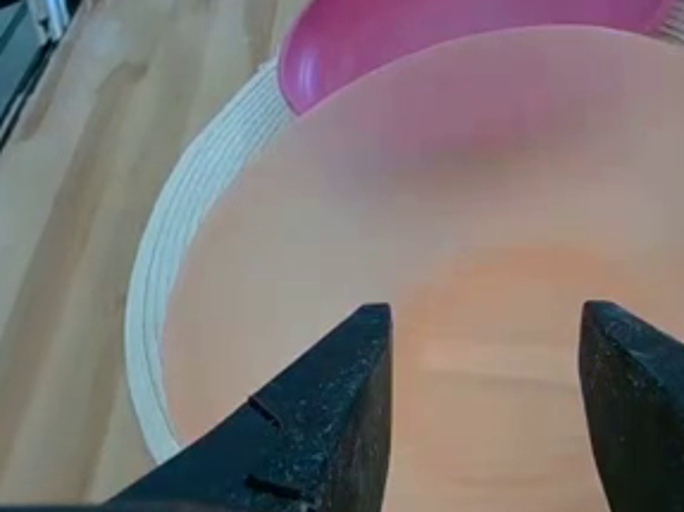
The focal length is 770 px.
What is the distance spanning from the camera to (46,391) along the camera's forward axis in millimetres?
341

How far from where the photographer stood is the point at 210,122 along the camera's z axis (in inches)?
16.99

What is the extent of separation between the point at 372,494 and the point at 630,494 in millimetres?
29

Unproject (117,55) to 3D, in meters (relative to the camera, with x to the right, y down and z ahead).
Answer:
(-0.150, -0.136, 0.541)

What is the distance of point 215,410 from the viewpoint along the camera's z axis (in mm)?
214

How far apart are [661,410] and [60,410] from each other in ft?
0.964

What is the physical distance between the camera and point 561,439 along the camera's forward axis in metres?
0.224

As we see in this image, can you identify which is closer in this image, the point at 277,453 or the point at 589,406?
the point at 277,453

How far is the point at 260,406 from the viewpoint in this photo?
75 millimetres

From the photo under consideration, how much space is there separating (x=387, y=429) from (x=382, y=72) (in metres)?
0.186

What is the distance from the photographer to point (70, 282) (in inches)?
15.24

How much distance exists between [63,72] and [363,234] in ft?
1.216

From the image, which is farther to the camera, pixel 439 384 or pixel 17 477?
pixel 17 477

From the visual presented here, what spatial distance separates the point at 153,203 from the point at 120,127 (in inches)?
3.69

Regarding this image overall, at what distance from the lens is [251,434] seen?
0.230 ft

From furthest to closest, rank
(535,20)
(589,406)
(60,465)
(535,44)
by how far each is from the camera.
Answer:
(535,20), (60,465), (535,44), (589,406)

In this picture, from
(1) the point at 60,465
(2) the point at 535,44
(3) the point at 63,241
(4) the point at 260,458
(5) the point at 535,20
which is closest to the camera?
(4) the point at 260,458

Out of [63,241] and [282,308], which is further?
[63,241]

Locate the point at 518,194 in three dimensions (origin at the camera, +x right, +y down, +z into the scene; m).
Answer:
(0.063, -0.022, 0.271)

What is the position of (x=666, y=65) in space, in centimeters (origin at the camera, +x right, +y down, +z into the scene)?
(9.4, -5.5, 21.4)

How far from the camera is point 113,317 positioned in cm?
35.5

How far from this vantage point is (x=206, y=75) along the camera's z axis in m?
0.470

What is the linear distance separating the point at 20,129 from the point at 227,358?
14.02 inches
